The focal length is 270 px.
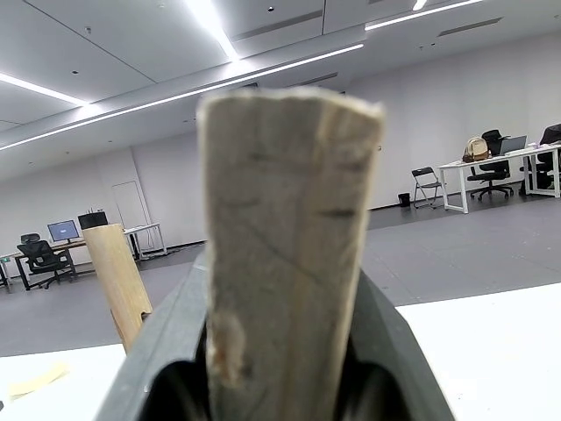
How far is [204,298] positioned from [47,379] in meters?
0.54

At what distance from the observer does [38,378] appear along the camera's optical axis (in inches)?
16.44

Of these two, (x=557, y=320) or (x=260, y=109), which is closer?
(x=260, y=109)

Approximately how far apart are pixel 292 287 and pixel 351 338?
21mm

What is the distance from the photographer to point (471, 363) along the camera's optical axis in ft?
0.96

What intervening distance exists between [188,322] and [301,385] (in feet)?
0.10

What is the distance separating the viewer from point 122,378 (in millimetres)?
57

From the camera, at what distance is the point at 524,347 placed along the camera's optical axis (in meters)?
0.29

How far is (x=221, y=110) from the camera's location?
51mm

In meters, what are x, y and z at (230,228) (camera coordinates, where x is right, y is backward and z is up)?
(-0.010, -0.056, -0.001)

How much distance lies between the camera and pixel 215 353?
0.204 ft

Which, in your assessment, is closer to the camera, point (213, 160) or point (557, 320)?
point (213, 160)

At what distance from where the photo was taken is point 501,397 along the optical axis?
24.6cm

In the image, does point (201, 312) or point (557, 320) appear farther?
point (557, 320)

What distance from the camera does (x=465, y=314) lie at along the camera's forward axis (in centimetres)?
37.7

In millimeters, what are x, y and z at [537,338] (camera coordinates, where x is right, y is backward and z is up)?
(299, -303, -130)

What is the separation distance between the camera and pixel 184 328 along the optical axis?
0.213 ft

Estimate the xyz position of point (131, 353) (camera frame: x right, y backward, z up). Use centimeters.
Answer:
(-3.4, -6.1, -2.9)

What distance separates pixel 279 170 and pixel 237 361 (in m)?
0.04

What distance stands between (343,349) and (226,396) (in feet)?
0.10

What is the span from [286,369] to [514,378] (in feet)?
1.08
